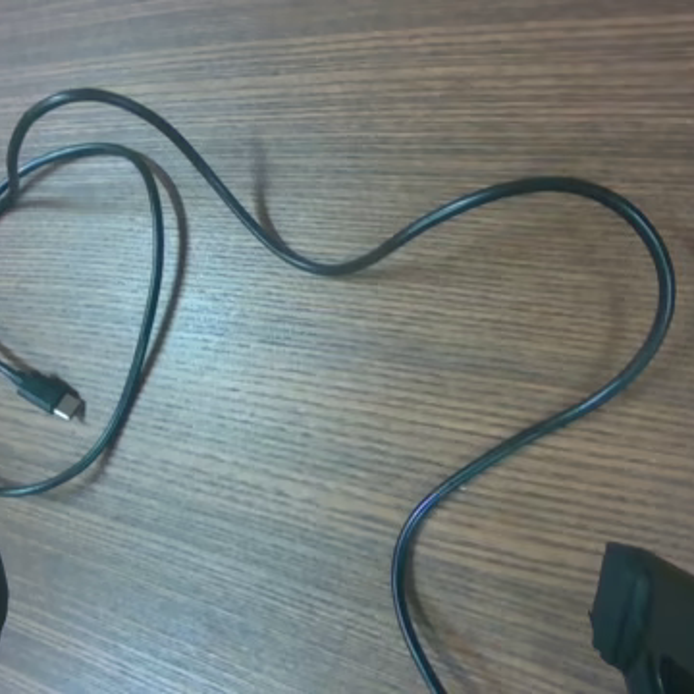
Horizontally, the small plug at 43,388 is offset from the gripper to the left.
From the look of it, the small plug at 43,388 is 22.8 centimeters from the camera.
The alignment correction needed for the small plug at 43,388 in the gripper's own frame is 9.8 centimeters to the left and 3.8 centimeters down.
